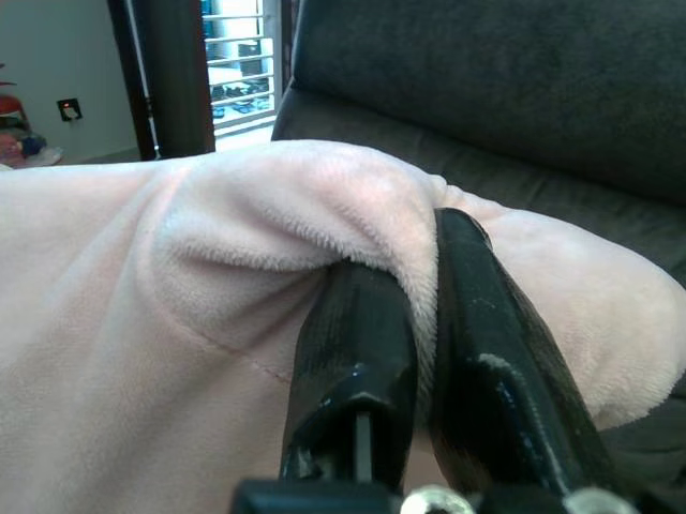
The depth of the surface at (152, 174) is 0.114m.
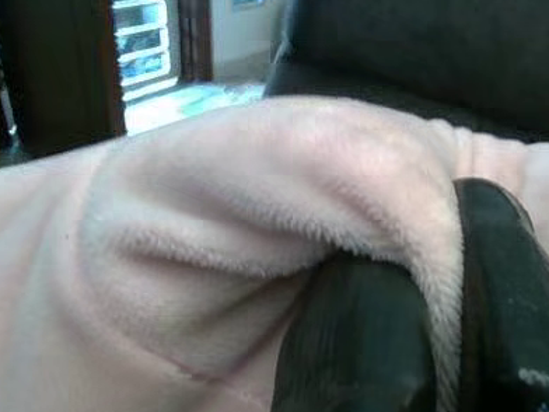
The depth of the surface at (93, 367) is 0.085m.
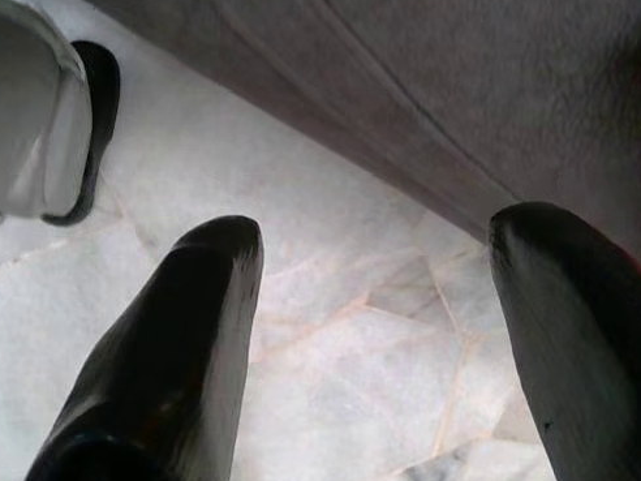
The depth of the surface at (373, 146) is 0.294m.
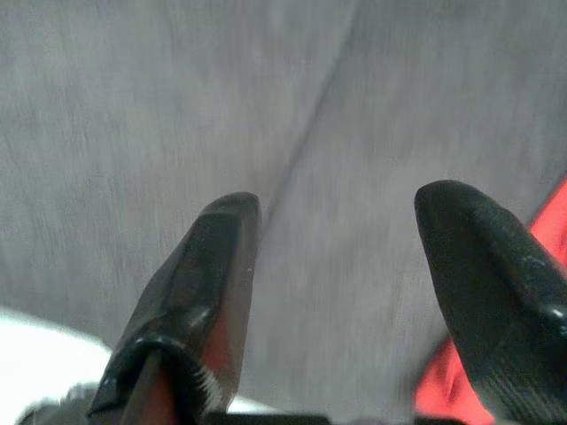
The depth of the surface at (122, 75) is 0.229m.
